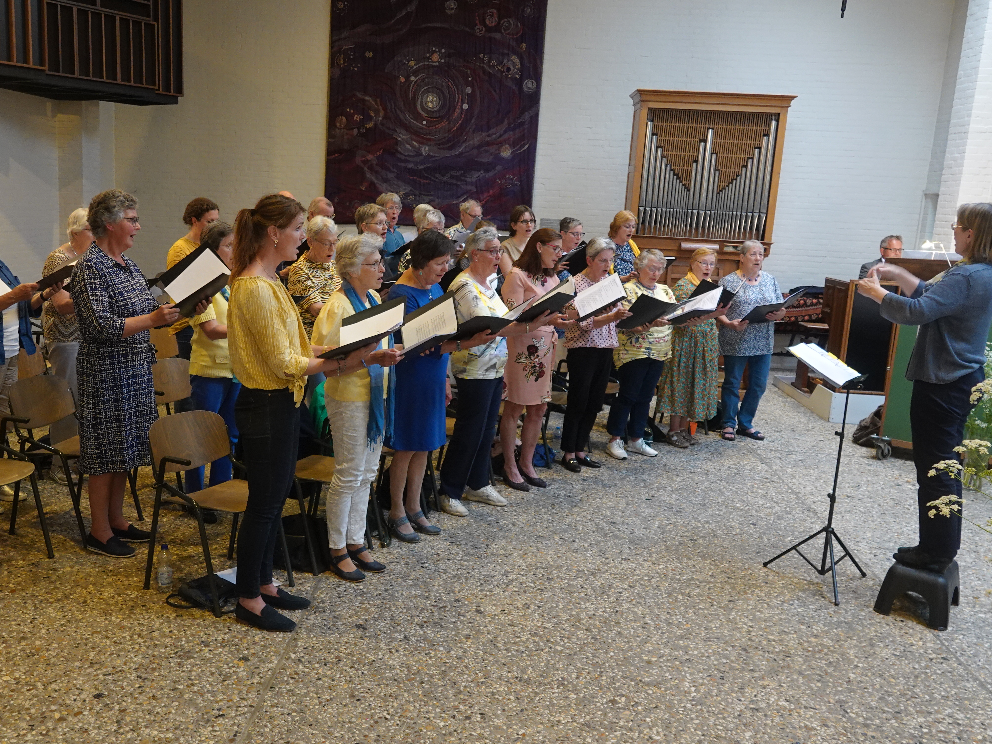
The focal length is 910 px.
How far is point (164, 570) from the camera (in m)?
4.090
